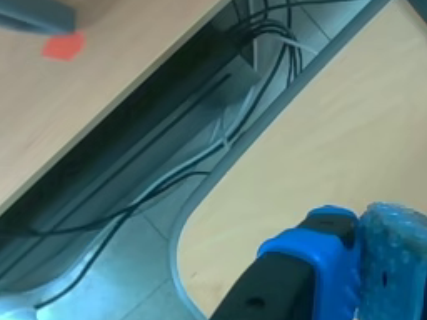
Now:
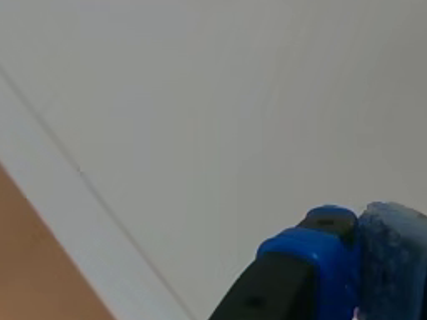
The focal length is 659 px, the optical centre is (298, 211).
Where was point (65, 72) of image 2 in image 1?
out of view
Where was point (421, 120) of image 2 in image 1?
out of view
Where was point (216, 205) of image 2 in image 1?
out of view
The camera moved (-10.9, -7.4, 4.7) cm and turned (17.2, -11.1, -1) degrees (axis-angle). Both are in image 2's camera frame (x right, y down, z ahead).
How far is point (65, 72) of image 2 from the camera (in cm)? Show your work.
Match in image 1: out of view, so can't triangulate
Depth ≈ 23.0 cm
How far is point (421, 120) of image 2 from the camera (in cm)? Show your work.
Match in image 1: out of view, so can't triangulate
Depth ≈ 20.6 cm
